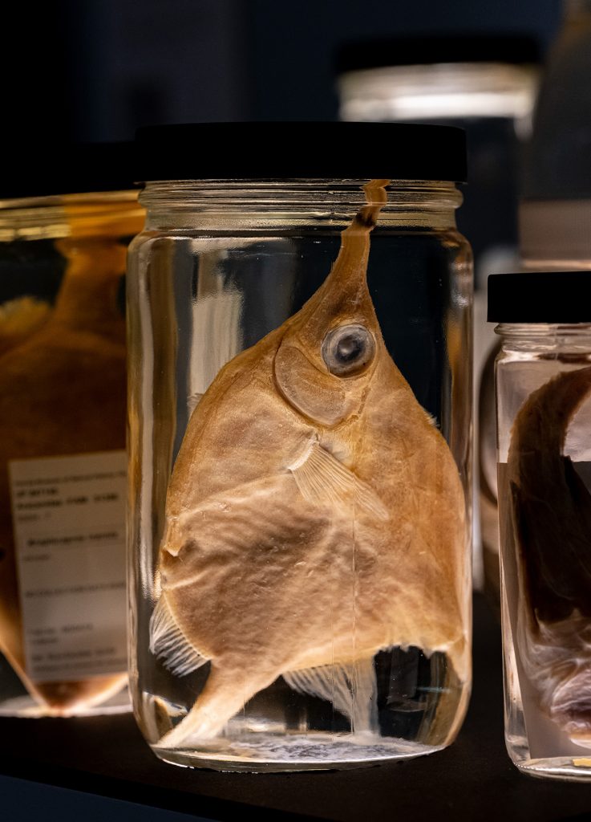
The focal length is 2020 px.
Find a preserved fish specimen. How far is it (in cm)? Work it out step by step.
Position in the image: (311, 517)
Edge pixels: (212, 734), (369, 184)
Size in pixels = sqrt((369 - 212)**2 + (734 - 184)**2) = 572 px
True size ~ 15.4 cm
Depth = focal length * true size / size in pixels = 2020 * 15.4 / 572 = 54.4 cm
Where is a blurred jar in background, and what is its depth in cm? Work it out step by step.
Position in the image: (493, 148)
Edge pixels: (440, 38), (497, 576)
Size in pixels = sqrt((497 - 440)**2 + (576 - 38)**2) = 541 px
True size ~ 22.1 cm
Depth = focal length * true size / size in pixels = 2020 * 22.1 / 541 = 82.5 cm
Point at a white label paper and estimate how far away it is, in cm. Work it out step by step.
Position in the image: (70, 563)
Edge pixels: (67, 456), (75, 678)
Size in pixels = sqrt((75 - 67)**2 + (678 - 456)**2) = 222 px
True size ~ 6.9 cm
Depth = focal length * true size / size in pixels = 2020 * 6.9 / 222 = 62.8 cm
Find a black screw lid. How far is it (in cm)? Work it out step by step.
Position in the image: (301, 152)
Edge pixels: (139, 152), (463, 152)
Size in pixels = 463 - 139 = 324 px
True size ~ 8.6 cm
Depth = focal length * true size / size in pixels = 2020 * 8.6 / 324 = 53.6 cm
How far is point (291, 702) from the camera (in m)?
0.549
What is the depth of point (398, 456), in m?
0.551
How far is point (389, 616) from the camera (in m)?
0.550
